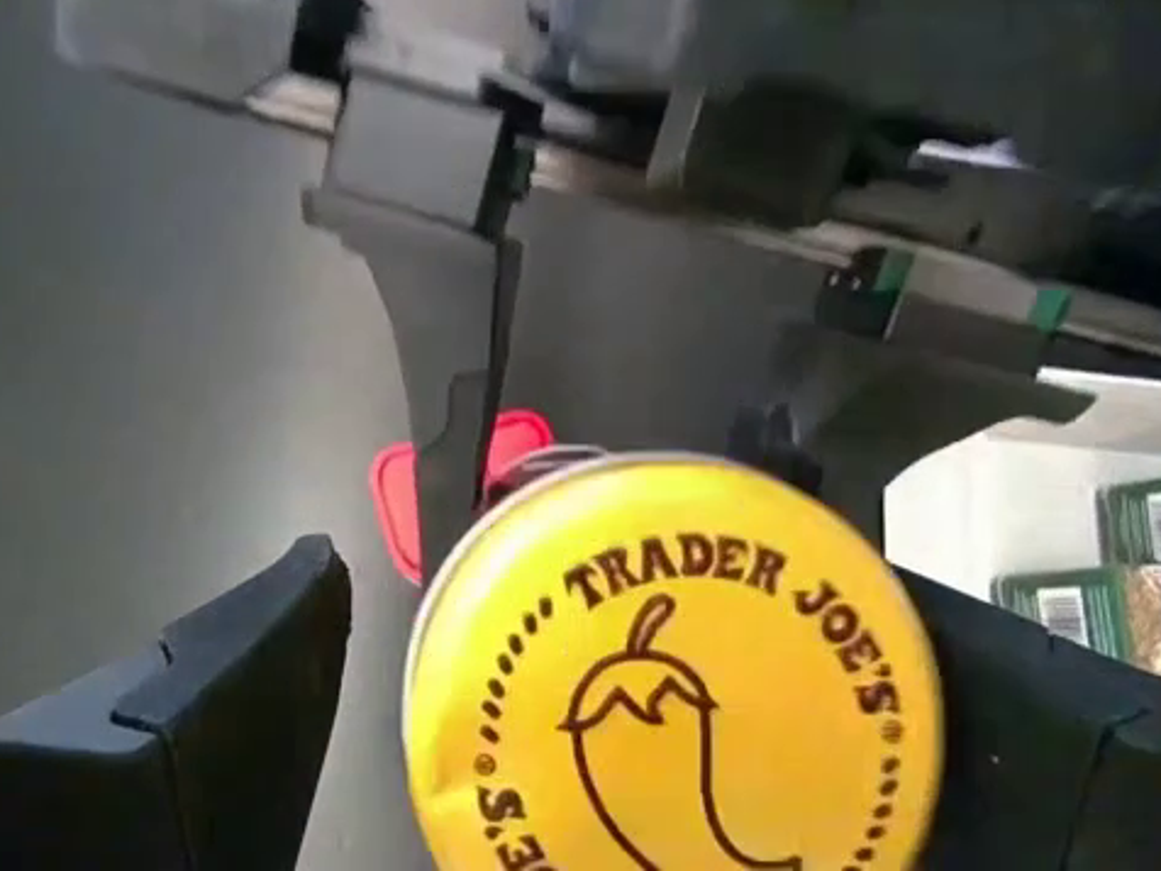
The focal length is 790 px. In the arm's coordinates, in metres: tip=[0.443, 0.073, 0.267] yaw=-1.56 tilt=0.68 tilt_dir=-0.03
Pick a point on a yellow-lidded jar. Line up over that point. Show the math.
Yellow-lidded jar: at (671, 686)
Where the gripper would land: (570, 577)
Error right in the picture ≈ 0.004 m
Error up in the picture ≈ -0.016 m
Picture right, in the arm's axes = (cos(yaw), sin(yaw)) = (cos(-1.56), sin(-1.56)) = (0.011, -1.000)
Picture up, in the arm's axes = (-sin(yaw), cos(yaw)) = (1.000, 0.011)
Move = error right × picture right + error up × picture up = 0.004 × (0.011, -1.000) + (-0.016) × (1.000, 0.011) = (-0.016, -0.004) m
New position = tip + move = (0.443, 0.073) + (-0.016, -0.004) = (0.427, 0.069) m
Length of the move = √((-0.016)² + (-0.004)²) = 0.016 m
Lined up before moving (within 0.02 m)? 0.016 < 0.02, so yes
